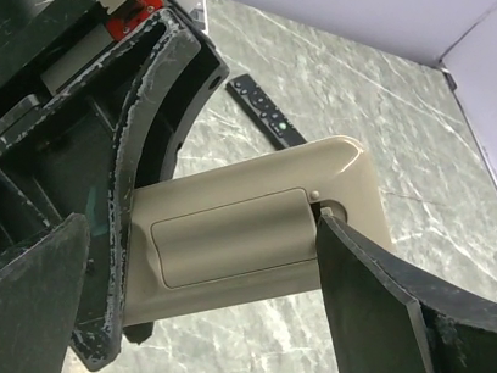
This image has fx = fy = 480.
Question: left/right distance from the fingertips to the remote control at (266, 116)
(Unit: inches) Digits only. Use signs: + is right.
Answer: +2.3

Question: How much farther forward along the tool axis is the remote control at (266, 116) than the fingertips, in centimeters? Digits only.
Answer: 31.8

